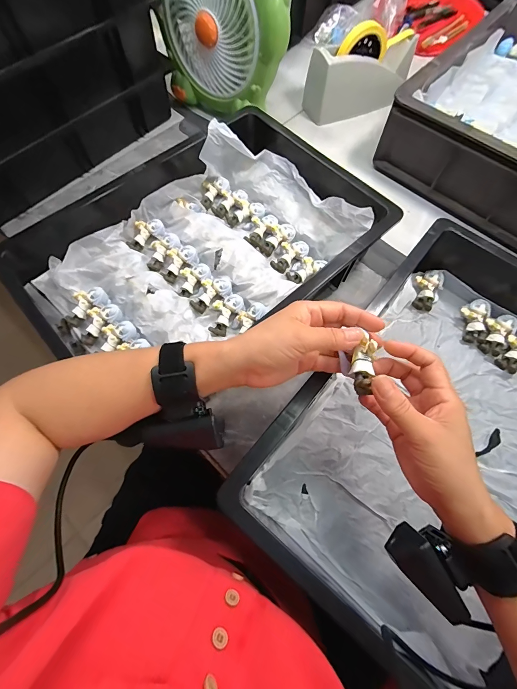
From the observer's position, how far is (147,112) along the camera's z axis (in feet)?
1.85

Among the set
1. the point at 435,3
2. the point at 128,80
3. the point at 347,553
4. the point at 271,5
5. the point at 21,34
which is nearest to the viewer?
the point at 347,553

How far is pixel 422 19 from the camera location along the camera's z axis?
2.320ft

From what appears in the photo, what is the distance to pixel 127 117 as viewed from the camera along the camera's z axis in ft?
1.78

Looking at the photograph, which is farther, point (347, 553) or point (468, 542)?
point (347, 553)

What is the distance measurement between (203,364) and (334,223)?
33.7 cm

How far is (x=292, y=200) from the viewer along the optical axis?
0.49 metres

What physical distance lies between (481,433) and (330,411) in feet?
0.62

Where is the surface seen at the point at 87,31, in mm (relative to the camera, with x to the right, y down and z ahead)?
(-232, -424, 420)

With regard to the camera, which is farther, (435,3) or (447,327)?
(435,3)

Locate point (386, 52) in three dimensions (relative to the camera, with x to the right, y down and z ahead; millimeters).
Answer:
(236, -537, 570)

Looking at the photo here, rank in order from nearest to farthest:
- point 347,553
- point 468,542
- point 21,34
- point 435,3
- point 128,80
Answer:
1. point 468,542
2. point 347,553
3. point 21,34
4. point 128,80
5. point 435,3

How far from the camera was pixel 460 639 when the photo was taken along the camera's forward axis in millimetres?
306

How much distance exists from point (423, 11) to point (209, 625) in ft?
3.85

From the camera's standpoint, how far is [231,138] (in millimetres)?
468

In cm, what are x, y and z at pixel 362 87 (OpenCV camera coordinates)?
(19.0, -46.9, 56.5)

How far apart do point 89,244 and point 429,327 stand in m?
0.50

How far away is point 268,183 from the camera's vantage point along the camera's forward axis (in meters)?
0.50

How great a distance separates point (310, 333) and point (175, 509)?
0.34 m

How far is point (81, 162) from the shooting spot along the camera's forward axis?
549 millimetres

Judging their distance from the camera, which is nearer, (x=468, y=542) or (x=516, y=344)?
(x=468, y=542)

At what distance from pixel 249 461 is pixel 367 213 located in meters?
0.33

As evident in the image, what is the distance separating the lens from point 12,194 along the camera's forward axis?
1.706 ft
